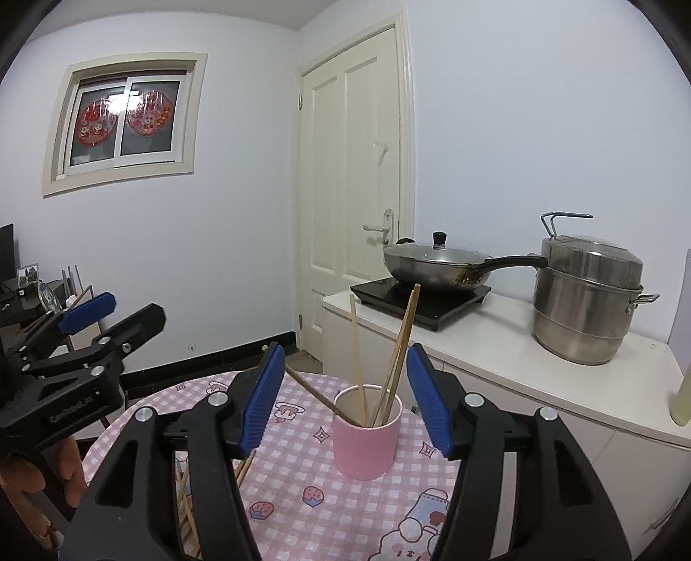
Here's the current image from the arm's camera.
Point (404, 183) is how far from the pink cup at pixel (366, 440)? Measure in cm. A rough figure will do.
Roughly 100 centimeters.

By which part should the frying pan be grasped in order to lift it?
By its long black handle.

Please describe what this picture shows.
The picture shows a room in which a pink cup holding several sticks stands on a covered table, with a lidded pan and a metal pot on a white counter behind it and black and blue gripper jaws in the foreground.

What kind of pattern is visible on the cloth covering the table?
The cloth has a pink and white checked pattern decorated with small cartoon-style pictures.

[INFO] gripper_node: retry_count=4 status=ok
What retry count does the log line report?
The log line reports a retry count of 4.

